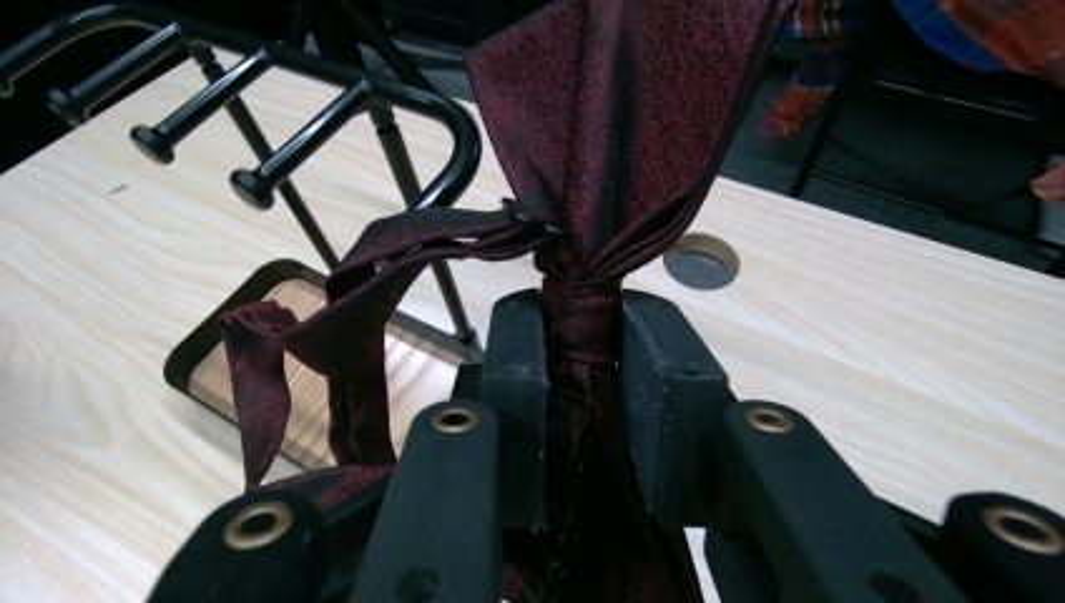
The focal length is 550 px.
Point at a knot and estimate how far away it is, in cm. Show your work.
Location: (581, 302)
Opposite edges: (582, 282), (582, 360)
Size in pixels = 360 - 282 = 78 px
Physical size ≈ 1.4 cm
Depth = focal length × physical size / size in pixels = 550 × 1.4 / 78 = 9.9 cm
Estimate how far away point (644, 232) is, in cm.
9.3
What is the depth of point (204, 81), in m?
0.525
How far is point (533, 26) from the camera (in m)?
0.095
